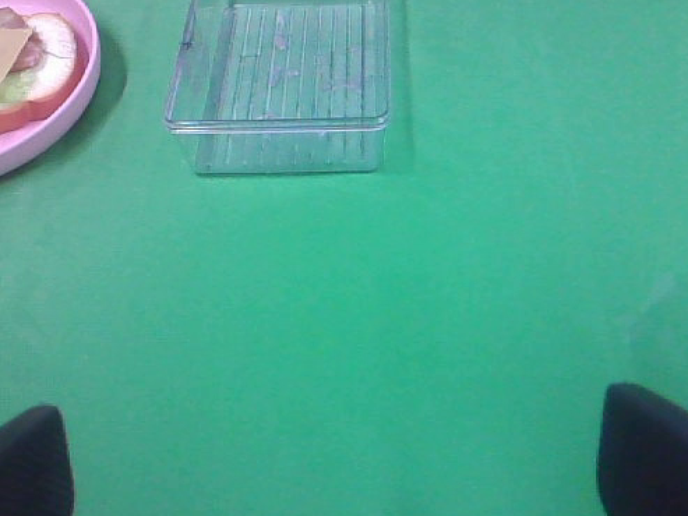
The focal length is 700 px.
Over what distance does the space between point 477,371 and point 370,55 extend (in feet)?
0.824

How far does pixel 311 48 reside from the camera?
19.85 inches

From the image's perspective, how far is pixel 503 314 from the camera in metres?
0.375

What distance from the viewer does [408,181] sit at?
0.431 meters

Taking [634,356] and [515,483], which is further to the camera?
[634,356]

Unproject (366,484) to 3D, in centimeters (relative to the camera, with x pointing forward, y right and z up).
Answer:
(32.6, 1.0, -10.6)

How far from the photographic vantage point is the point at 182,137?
0.415 m

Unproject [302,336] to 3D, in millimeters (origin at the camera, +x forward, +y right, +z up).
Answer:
(372, -22, -42)

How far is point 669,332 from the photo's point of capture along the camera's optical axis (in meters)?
0.365

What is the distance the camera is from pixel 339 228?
1.352 ft

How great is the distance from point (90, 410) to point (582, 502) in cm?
24.0

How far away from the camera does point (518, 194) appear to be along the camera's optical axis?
0.422 metres

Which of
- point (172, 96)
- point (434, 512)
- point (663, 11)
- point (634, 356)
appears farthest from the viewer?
point (663, 11)

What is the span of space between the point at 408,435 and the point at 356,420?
0.026 metres

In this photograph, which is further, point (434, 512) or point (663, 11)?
point (663, 11)

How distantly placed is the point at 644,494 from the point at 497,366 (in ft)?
0.831

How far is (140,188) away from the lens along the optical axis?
43.6 cm

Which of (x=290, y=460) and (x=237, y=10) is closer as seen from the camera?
(x=290, y=460)

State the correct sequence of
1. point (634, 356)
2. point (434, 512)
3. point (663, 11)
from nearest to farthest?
point (434, 512) < point (634, 356) < point (663, 11)

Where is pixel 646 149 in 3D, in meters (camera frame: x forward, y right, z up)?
(0.437, 0.185, 0.066)

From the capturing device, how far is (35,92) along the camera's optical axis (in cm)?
45.6

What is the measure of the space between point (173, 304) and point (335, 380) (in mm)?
102

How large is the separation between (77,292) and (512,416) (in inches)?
9.67
